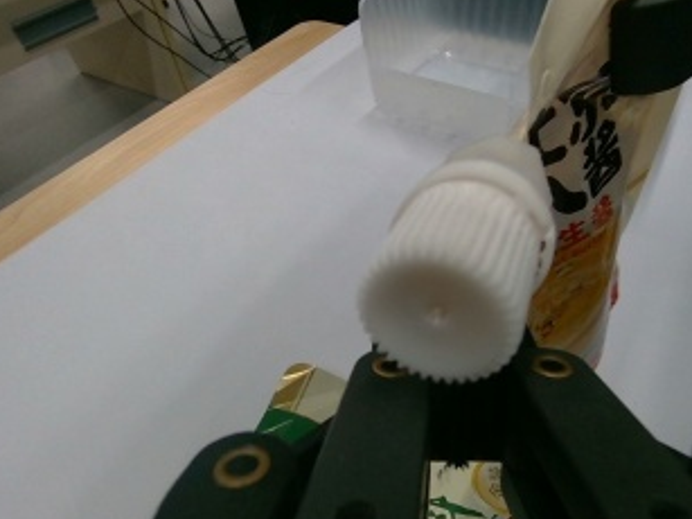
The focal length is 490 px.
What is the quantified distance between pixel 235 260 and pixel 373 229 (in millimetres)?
95

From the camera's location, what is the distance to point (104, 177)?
0.448m

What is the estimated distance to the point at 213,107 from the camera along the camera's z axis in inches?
20.14

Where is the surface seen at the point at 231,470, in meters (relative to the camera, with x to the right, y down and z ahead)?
(-0.013, 0.025, 0.059)

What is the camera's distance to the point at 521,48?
0.465m

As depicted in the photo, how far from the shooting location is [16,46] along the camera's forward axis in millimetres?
1245

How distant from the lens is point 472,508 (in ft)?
0.675

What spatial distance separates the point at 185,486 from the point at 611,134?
0.125 meters

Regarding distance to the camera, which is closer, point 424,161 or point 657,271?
point 657,271

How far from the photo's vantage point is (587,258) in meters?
0.143

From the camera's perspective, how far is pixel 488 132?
0.381 m

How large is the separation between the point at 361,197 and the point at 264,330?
12.8cm

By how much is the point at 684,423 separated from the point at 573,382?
0.707ft

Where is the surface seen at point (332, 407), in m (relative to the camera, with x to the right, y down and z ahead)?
(-0.006, 0.073, 0.244)

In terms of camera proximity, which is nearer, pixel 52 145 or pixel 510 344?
pixel 510 344

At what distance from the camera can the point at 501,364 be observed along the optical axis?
7.2cm

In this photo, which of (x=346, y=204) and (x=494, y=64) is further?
(x=494, y=64)

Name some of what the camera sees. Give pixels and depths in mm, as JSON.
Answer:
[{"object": "white ribbed screw cap", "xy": [458, 289], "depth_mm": 69}]
